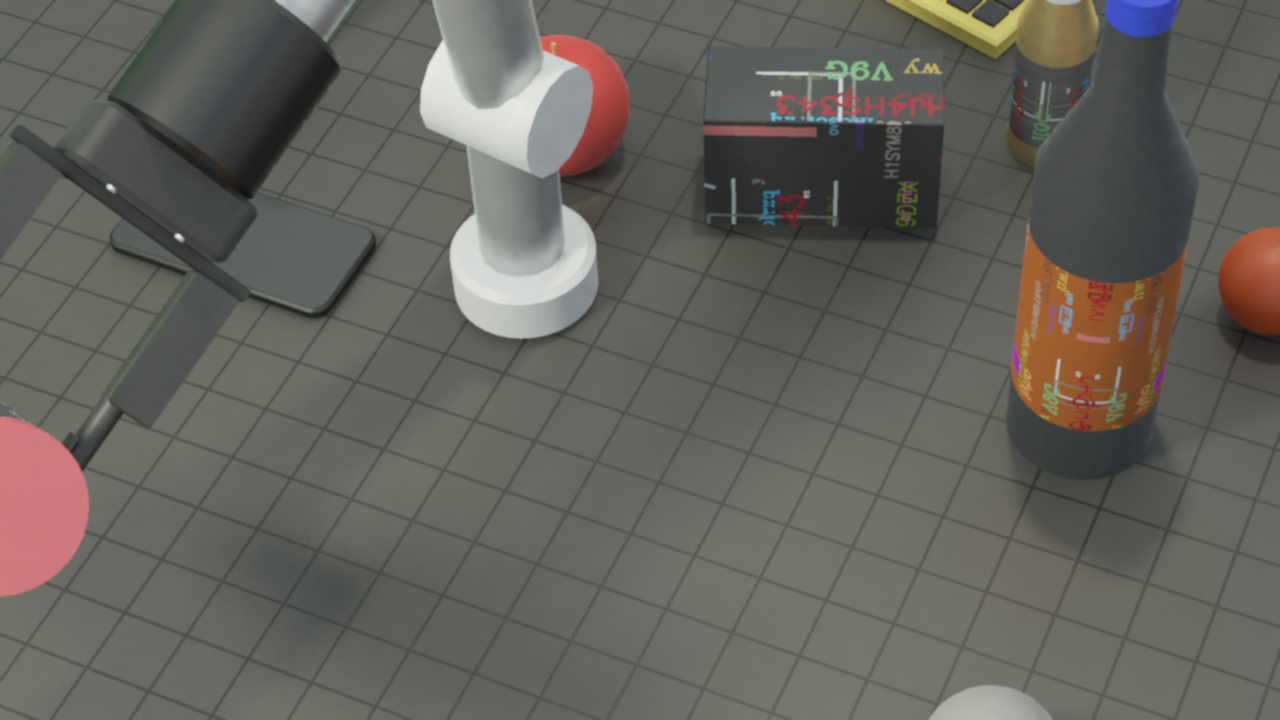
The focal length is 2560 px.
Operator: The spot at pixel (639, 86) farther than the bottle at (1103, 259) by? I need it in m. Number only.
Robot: 0.33
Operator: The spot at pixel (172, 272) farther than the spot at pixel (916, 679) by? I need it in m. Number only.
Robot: 0.19
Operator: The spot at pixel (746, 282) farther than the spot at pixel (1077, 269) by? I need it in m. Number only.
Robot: 0.21
